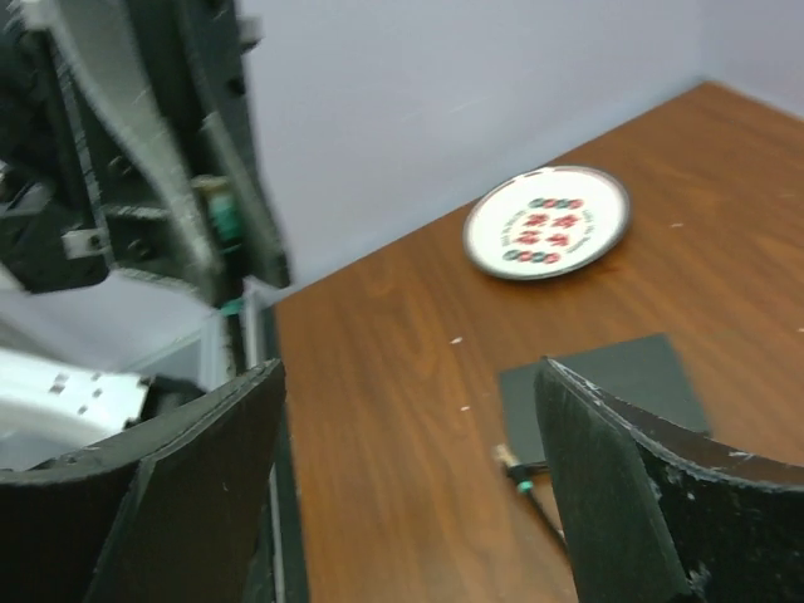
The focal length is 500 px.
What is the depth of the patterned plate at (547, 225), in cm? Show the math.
Physical size ≈ 19.7 cm
Opposite edges: (466, 248), (627, 197)
Apparent size = √((627 − 466)² + (248 − 197)²) = 169 px
Depth = focal length × physical size / apparent size = 500 × 19.7 / 169 = 58.3 cm
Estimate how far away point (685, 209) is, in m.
0.556
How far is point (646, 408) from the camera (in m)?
0.406
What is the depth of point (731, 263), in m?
0.491
